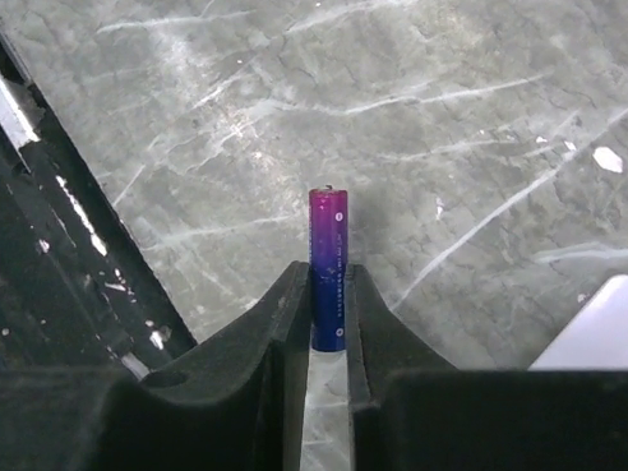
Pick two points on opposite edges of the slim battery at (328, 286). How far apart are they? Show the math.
Actual size ≈ 4.3 cm
Edge pixels: (328, 186), (328, 351)
Size in pixels = 351 - 186 = 165 px
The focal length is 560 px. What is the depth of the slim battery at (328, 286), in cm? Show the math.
Depth = focal length * actual size / size in pixels = 560 * 4.3 / 165 = 14.6 cm
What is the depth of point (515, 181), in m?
0.153
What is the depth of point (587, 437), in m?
0.031
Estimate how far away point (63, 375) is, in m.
0.034
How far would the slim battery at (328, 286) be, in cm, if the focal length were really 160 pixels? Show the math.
Depth = focal length * actual size / size in pixels = 160 * 4.3 / 165 = 4.2 cm
